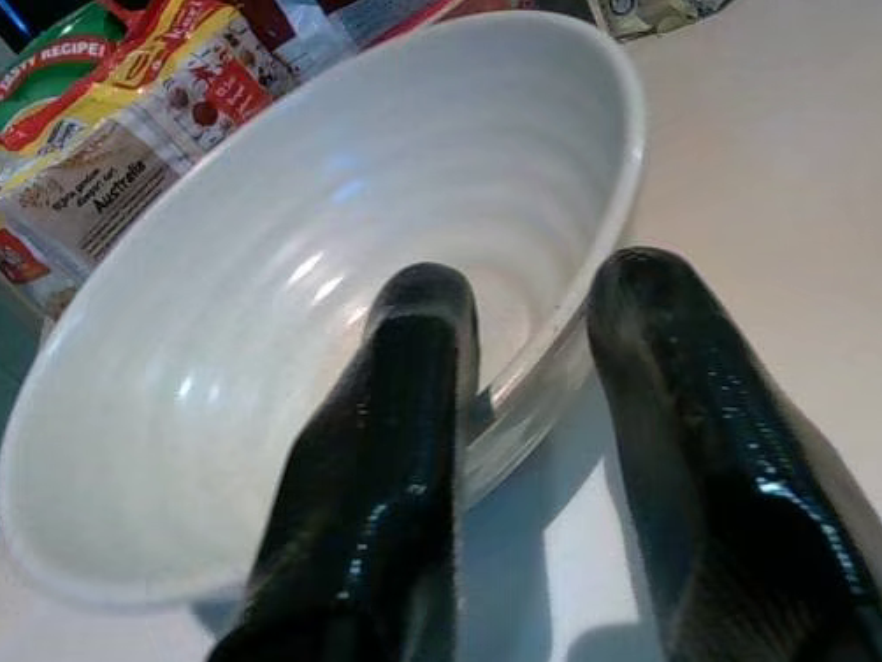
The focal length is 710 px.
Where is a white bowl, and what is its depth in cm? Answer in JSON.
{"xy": [473, 144], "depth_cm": 20.0}
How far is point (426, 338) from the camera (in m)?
0.078
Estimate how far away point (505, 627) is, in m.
0.136
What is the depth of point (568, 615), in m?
0.130
